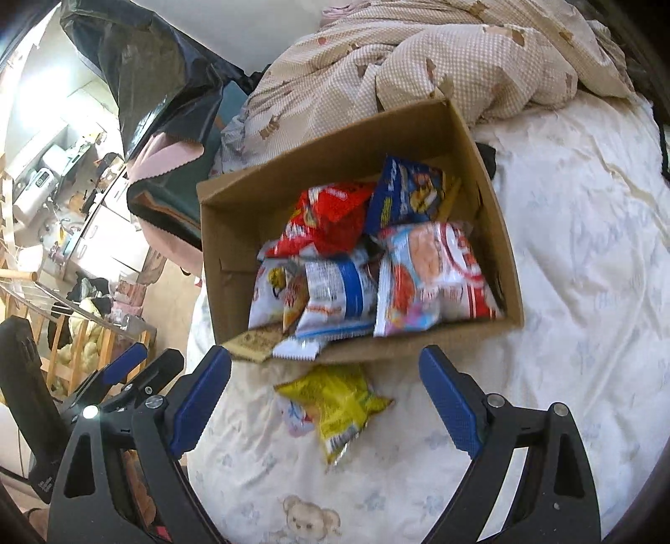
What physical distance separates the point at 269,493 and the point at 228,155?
804 mm

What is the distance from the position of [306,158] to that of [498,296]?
0.704 feet

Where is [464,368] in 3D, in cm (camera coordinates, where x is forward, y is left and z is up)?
(20.6, -13.1, -8.4)

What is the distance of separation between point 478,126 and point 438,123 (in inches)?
8.51

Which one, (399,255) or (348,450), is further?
(348,450)

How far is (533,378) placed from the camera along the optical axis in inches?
6.37

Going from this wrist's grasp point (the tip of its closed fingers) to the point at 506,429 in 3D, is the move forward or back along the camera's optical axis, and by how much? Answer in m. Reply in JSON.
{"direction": "back", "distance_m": 0.076}

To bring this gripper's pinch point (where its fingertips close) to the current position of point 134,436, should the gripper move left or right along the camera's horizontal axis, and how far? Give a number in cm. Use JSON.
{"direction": "left", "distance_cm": 5.5}

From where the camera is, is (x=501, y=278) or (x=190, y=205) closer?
(x=501, y=278)

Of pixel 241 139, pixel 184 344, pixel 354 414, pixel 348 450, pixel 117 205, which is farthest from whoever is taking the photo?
pixel 117 205

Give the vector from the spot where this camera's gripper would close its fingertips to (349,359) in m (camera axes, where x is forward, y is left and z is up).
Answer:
(0.059, -0.018, -0.025)

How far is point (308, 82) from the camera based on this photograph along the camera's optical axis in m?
0.49

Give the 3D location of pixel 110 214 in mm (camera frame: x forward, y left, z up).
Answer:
(1913, 2200, 662)

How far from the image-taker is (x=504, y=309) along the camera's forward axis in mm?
170

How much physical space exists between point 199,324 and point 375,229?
378 mm

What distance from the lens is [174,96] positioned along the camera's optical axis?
20.89 inches

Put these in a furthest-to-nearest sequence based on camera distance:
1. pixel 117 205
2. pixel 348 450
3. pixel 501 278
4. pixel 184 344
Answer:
pixel 117 205 > pixel 184 344 > pixel 348 450 > pixel 501 278

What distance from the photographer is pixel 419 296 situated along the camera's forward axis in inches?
7.51

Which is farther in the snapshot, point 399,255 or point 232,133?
point 232,133

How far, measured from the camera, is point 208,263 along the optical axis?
26.7cm

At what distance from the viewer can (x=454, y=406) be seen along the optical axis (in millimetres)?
74

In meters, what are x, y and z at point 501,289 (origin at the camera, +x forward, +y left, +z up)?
(0.176, -0.145, -0.009)

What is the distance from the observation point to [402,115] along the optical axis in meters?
0.17

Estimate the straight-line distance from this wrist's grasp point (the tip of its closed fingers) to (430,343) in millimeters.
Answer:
88

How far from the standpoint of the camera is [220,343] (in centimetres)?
25.7

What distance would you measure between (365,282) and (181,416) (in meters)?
0.19

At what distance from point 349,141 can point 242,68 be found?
5.034ft
